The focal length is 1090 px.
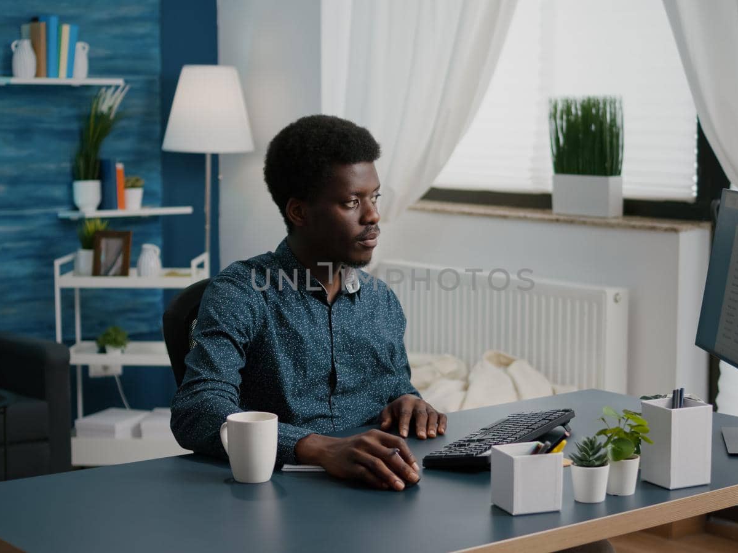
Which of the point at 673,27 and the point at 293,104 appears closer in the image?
the point at 673,27

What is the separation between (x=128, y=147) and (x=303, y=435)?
3300mm

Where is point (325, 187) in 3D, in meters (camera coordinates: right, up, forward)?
(-0.09, 0.18, 2.20)

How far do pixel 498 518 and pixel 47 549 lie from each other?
627 millimetres

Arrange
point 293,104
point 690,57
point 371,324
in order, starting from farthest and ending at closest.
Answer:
point 293,104
point 690,57
point 371,324

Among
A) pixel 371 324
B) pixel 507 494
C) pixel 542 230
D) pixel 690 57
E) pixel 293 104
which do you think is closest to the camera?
pixel 507 494

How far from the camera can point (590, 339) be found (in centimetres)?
369

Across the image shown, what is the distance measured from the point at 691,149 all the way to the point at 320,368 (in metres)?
1.98

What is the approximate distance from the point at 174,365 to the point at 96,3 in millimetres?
2992

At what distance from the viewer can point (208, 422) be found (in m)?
1.90

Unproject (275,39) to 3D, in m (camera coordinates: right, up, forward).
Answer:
(-0.41, 1.04, 4.77)

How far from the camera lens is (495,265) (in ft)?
13.6

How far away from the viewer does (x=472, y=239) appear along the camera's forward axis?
14.0 ft

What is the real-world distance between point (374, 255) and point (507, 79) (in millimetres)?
887

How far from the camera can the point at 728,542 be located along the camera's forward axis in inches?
138

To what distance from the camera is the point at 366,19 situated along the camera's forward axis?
4.32 m

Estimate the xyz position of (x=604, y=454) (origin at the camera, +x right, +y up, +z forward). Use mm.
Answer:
(358, -271, 1649)

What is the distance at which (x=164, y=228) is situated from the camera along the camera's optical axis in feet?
16.6

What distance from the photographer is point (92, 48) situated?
4.79 m

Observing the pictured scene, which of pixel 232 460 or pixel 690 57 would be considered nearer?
pixel 232 460

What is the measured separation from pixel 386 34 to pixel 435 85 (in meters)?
0.34

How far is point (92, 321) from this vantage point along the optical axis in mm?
4897

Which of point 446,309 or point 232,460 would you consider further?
point 446,309
